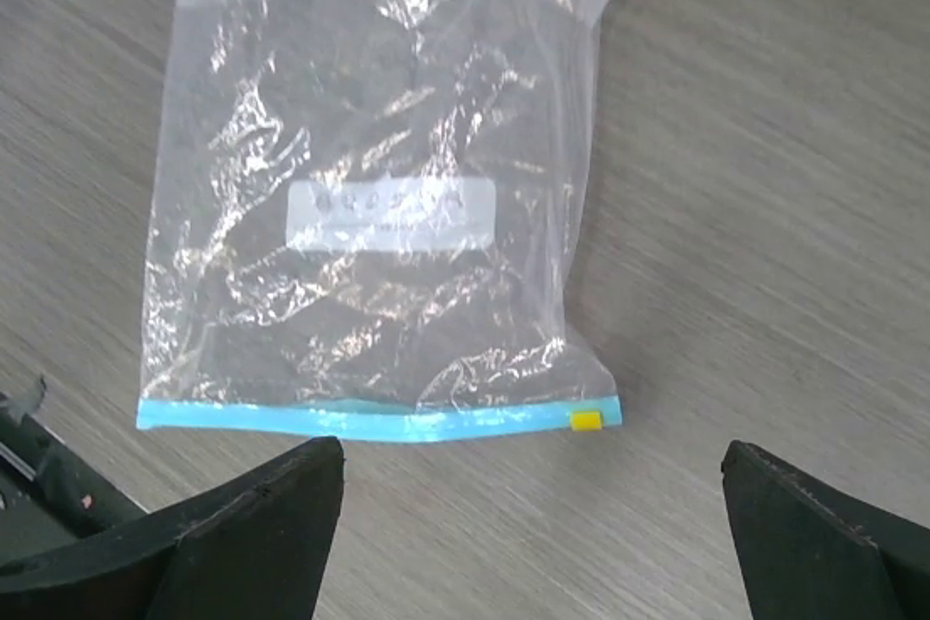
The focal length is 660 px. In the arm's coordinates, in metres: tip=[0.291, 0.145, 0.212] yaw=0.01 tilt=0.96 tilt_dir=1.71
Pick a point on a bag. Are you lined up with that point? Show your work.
Bag: at (376, 150)
Going straight down, the gripper lands at: (608, 441)
Gap right in the image: about -0.128 m
Gap up in the image: about 0.160 m
Image right, in the arm's axes = (cos(yaw), sin(yaw)) = (cos(0.01), sin(0.01)) = (1.000, 0.010)
Image up, in the arm's axes = (-sin(yaw), cos(yaw)) = (-0.010, 1.000)
Move = gap right * image right + gap up * image up = -0.128 * (1.000, 0.010) + 0.160 * (-0.010, 1.000) = (-0.130, 0.159) m
Goal = tip + move = (0.291, 0.145) + (-0.130, 0.159) = (0.161, 0.304) m
Length of the move = sqrt((-0.130)^2 + 0.159^2) = 0.205 m
Lined up (within 0.02 m)? 0.205 >= 0.02, so no
